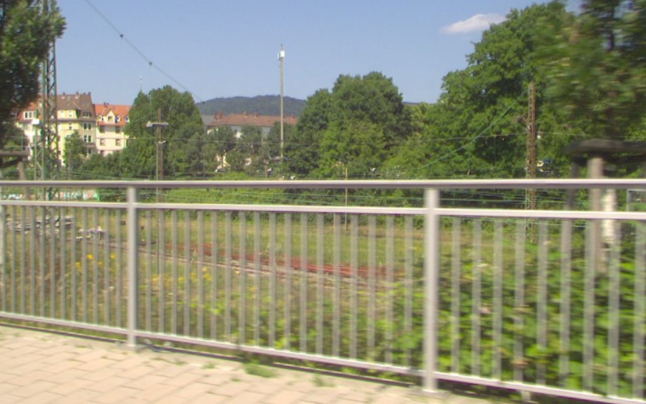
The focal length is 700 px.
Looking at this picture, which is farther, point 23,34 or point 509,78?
point 509,78

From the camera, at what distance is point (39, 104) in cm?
881

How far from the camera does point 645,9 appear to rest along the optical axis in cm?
502

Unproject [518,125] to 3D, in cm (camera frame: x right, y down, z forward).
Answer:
(2100, -806, 7836)

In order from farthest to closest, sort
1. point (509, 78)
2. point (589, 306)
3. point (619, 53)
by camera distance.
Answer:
1. point (509, 78)
2. point (619, 53)
3. point (589, 306)

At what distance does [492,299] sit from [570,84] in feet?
5.67

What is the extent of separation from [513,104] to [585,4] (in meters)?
77.8

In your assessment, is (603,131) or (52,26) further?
(52,26)

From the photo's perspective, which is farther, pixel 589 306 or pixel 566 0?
pixel 566 0

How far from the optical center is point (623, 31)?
5284 millimetres

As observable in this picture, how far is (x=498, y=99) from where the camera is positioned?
80.8 m

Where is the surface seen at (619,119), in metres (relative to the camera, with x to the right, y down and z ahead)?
(2.18, -0.59, 5.42)

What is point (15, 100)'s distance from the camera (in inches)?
341

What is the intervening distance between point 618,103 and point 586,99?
0.22 metres

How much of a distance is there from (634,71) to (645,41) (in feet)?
0.75

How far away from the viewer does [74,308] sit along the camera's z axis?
729 cm

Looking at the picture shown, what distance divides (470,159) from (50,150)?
61683mm

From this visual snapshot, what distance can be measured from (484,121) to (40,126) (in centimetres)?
6148

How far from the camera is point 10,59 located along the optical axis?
8.11 m

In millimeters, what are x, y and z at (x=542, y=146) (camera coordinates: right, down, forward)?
(24312, -6063, 80962)

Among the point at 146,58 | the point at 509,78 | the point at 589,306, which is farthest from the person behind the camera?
the point at 509,78

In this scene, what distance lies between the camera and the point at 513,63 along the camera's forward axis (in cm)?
8023

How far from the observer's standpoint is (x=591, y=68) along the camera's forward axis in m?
5.22
